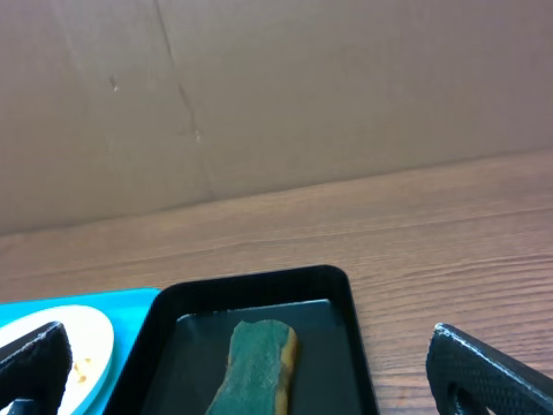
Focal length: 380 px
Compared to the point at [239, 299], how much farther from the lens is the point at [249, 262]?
0.092 m

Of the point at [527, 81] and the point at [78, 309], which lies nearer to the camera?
The point at [78, 309]

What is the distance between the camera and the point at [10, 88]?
0.565 m

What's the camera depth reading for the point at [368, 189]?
0.583 m

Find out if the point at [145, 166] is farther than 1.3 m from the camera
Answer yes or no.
No

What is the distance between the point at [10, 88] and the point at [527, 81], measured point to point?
0.782 m

